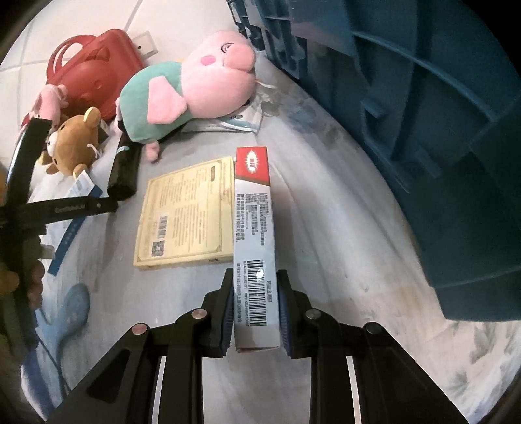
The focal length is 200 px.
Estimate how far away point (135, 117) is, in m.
0.181
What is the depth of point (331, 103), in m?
0.169
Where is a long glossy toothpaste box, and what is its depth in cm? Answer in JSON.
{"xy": [256, 228], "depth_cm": 11.5}
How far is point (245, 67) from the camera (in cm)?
15.7
